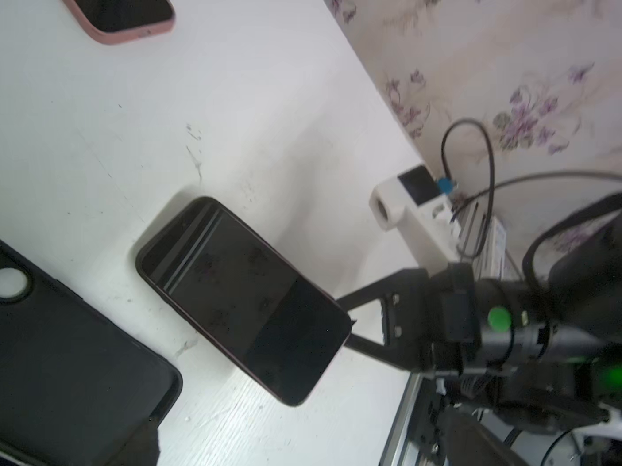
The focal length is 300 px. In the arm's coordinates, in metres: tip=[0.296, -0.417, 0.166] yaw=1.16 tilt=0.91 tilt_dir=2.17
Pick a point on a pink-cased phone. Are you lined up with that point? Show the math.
Pink-cased phone: pixel (109, 37)
Spot straight below the gripper: (187, 384)
Gap right in the picture ~ -0.083 m
Gap up in the picture ~ 0.233 m
Picture right, in the arm's axes = (cos(yaw), sin(yaw)) = (cos(1.16), sin(1.16)) = (0.399, 0.917)
Picture up, in the arm's axes = (-sin(yaw), cos(yaw)) = (-0.917, 0.399)
Move = gap right * picture right + gap up * picture up = -0.083 * (0.399, 0.917) + 0.233 * (-0.917, 0.399) = (-0.247, 0.017) m
Target = tip + move = (0.296, -0.417) + (-0.247, 0.017) = (0.049, -0.400) m
Distance to move = sqrt((-0.247)**2 + 0.017**2) = 0.248 m
Lined up (within 0.02 m)? 0.248 >= 0.02, so no
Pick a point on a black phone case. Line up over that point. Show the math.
Black phone case: pixel (24, 371)
Spot straight below the gripper: (187, 384)
Gap right in the picture ~ -0.091 m
Gap up in the picture ~ 0.013 m
Picture right, in the arm's axes = (cos(yaw), sin(yaw)) = (cos(1.16), sin(1.16)) = (0.399, 0.917)
Picture up, in the arm's axes = (-sin(yaw), cos(yaw)) = (-0.917, 0.399)
Move = gap right * picture right + gap up * picture up = -0.091 * (0.399, 0.917) + 0.013 * (-0.917, 0.399) = (-0.048, -0.078) m
Target = tip + move = (0.296, -0.417) + (-0.048, -0.078) = (0.248, -0.495) m
Distance to move = sqrt((-0.048)**2 + (-0.078)**2) = 0.092 m
Already lined up (within 0.02 m)? 0.092 >= 0.02, so no
